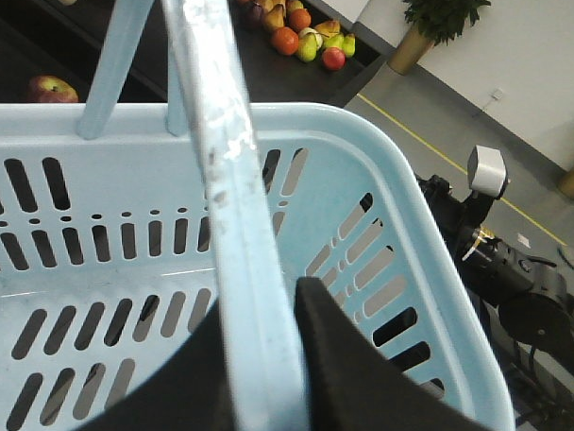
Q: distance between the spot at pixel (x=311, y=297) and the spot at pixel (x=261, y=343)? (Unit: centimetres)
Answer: 2.4 cm
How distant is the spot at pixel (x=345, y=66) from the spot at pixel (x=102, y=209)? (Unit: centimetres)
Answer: 154.5 cm
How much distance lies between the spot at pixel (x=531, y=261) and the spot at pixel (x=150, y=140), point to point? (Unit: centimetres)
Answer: 38.4 cm
